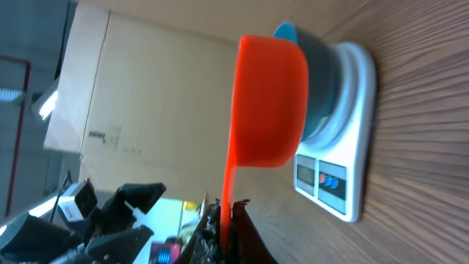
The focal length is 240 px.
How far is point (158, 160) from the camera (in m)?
1.120
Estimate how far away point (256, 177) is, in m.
0.698
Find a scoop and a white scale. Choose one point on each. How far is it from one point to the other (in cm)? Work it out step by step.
Scoop: pixel (269, 100), depth ~ 8.6 cm
White scale: pixel (331, 152), depth ~ 30.0 cm
Difference across the image ~ 11.8 cm
Depth difference = 30.0 - 8.6 = 21.4 cm
Distance = sqrt(difference across the image**2 + depth difference**2) = sqrt(11.8**2 + 21.4**2) = 24.4 cm
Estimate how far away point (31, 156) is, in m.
2.857
